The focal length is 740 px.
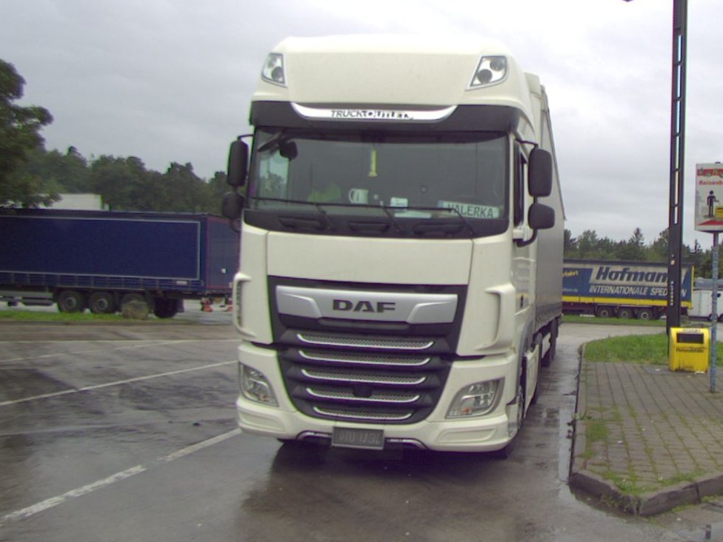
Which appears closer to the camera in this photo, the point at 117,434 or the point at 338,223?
the point at 338,223

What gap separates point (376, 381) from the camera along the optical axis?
6.21 meters

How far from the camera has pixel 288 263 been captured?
6.46 meters

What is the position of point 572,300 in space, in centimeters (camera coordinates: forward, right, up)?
(4622, 1369, -176)

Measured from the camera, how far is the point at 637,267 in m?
45.4

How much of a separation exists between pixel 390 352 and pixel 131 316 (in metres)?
21.8

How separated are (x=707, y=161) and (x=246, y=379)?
7.89 m

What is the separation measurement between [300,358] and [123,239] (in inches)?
976

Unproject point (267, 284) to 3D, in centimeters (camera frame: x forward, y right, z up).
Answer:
(653, -78, -12)

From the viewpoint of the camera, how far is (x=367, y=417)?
245 inches

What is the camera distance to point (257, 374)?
22.0 feet

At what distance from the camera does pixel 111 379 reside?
12079mm

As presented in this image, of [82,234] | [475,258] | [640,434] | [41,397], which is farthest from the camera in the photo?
[82,234]

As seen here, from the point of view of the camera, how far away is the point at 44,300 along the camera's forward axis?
3081cm

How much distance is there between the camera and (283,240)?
256 inches

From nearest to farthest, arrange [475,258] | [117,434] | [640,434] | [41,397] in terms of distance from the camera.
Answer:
[475,258] → [640,434] → [117,434] → [41,397]

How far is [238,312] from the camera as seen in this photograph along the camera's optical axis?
6.44 m

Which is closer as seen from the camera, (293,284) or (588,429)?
(293,284)

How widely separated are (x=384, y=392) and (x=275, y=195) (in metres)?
2.60

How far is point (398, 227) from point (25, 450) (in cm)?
395

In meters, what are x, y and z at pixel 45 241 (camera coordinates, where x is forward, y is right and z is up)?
(30.62, -11.80, 1.03)

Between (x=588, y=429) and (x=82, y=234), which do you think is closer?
(x=588, y=429)

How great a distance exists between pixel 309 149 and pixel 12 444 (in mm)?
3912
